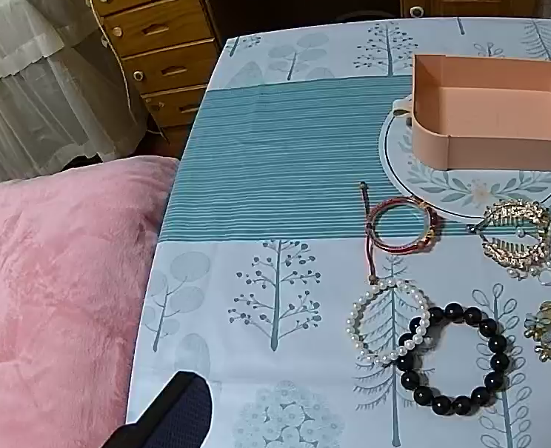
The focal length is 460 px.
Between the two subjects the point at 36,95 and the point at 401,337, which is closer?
the point at 401,337

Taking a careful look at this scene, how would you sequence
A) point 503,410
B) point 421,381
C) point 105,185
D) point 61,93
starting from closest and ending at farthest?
point 503,410 → point 421,381 → point 105,185 → point 61,93

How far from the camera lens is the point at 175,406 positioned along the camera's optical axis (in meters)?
0.097

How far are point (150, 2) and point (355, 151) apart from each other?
935 mm

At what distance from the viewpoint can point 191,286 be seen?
0.429 m

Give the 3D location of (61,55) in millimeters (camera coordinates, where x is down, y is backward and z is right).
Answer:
(-487, -1181, -662)

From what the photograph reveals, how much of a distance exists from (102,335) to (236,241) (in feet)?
1.026

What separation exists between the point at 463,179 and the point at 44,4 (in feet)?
4.068

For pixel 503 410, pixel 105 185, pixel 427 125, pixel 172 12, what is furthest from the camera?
pixel 172 12

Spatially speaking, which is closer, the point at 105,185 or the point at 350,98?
the point at 350,98

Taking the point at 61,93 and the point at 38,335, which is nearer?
the point at 38,335

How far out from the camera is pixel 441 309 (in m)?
0.337

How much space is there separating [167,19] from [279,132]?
84.7 centimetres

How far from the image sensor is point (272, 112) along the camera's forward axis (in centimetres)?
53.3

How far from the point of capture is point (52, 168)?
1.577 metres

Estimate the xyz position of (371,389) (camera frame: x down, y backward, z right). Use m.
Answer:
(0.127, -0.329, 0.070)

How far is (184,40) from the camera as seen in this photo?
3.942 ft

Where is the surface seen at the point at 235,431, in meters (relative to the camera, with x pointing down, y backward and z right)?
(0.164, -0.341, -0.039)

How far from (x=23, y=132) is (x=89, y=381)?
47.12 inches

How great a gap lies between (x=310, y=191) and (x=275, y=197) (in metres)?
0.036

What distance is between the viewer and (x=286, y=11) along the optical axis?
1.418m

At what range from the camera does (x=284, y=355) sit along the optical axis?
1.199ft

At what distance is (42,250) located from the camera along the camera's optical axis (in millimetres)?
713
